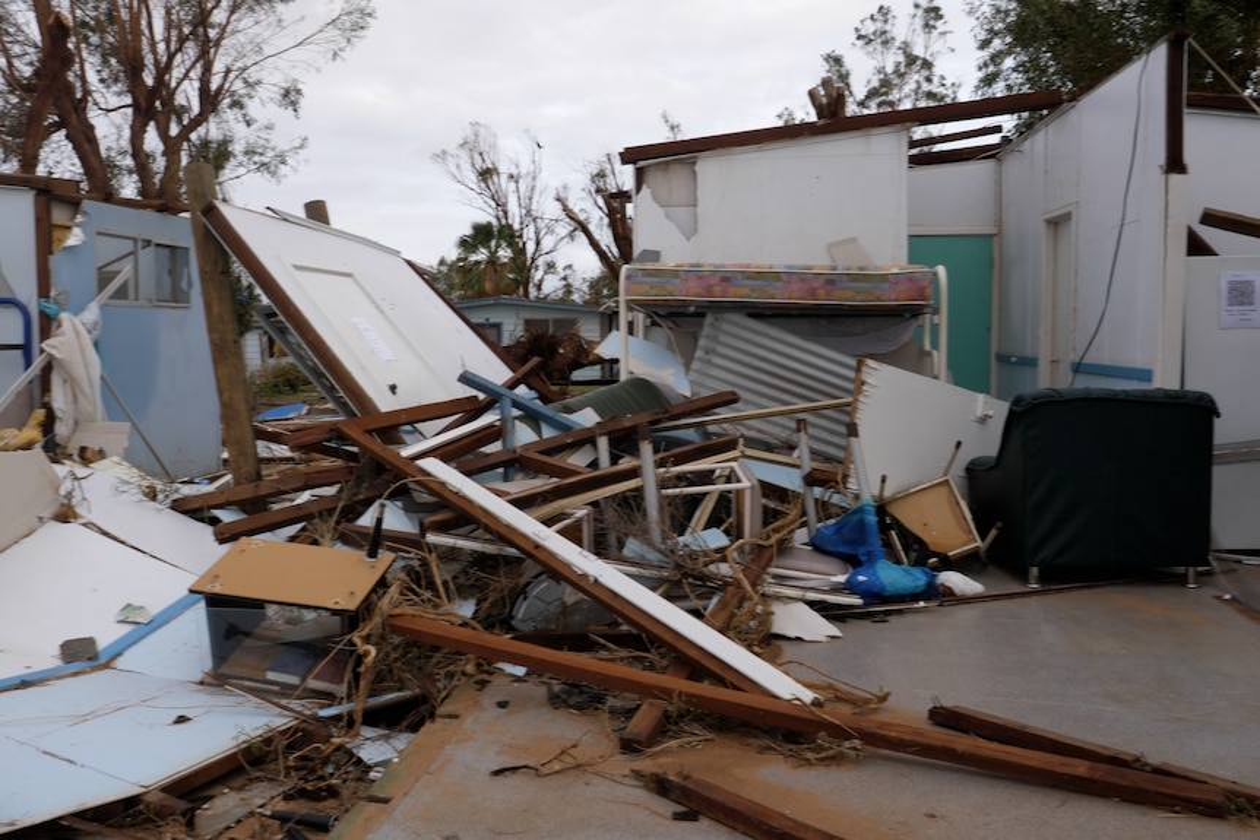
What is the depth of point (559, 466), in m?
5.980
